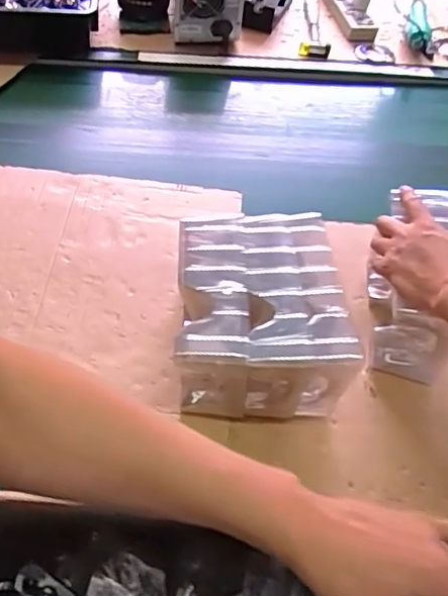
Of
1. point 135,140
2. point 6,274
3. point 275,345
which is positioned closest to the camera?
point 275,345

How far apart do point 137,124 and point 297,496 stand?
0.63 metres

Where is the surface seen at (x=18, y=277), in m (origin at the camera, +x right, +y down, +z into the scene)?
(-0.255, -0.026, 0.694)

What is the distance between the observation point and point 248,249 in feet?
1.95

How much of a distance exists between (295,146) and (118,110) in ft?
0.95

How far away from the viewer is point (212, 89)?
3.049 ft

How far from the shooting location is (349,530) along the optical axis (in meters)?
0.39

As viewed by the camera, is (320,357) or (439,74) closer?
(320,357)

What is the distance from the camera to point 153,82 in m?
0.94

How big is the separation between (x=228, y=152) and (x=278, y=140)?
0.272ft

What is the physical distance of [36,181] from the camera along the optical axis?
760 millimetres

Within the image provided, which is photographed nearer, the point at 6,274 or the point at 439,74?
the point at 6,274

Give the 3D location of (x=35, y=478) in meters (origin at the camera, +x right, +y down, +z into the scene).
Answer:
(-0.115, 0.107, 0.360)

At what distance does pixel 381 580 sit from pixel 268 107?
73.8 centimetres

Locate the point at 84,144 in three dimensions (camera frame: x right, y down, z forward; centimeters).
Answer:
(-21.4, -23.5, 83.8)

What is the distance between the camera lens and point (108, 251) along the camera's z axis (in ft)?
2.39

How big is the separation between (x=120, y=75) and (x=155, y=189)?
287 millimetres

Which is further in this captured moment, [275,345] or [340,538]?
[275,345]

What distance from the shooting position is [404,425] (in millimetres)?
680

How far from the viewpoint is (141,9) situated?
0.95 m

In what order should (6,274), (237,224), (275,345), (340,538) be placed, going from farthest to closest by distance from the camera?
(6,274), (237,224), (275,345), (340,538)

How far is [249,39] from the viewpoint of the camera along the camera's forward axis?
1.00 m

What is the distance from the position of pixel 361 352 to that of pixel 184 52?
64.3 cm
